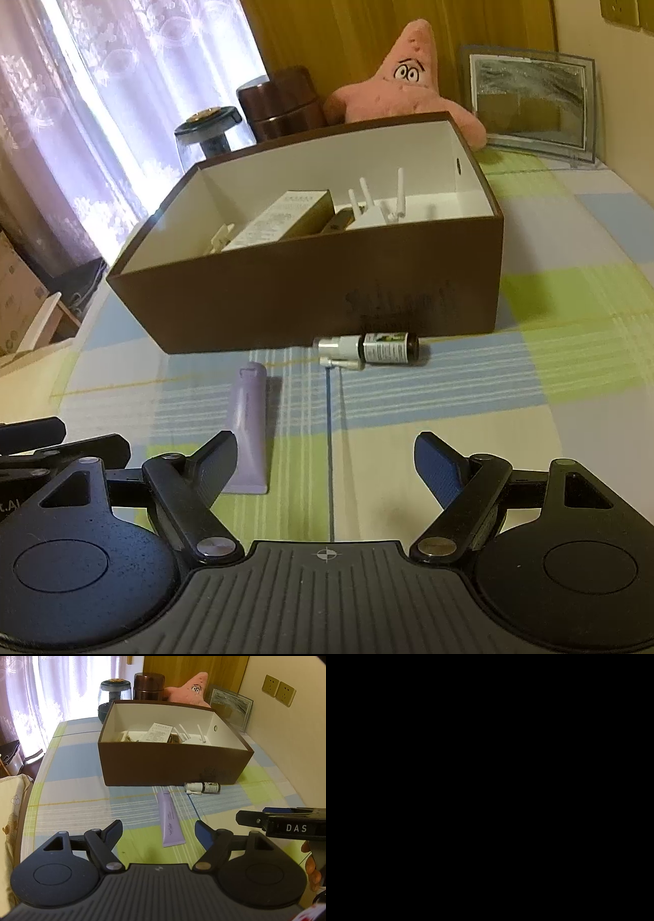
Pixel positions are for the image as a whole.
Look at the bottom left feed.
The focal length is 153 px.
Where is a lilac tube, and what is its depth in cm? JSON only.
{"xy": [171, 819], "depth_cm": 28.2}
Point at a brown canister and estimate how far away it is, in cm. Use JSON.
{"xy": [149, 686], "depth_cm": 43.0}
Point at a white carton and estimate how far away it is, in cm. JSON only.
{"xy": [160, 732], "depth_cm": 39.1}
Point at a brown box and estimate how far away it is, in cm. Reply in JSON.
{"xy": [171, 766], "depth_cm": 30.8}
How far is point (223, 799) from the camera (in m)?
0.354
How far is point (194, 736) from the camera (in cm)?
52.8
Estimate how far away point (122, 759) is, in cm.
27.9
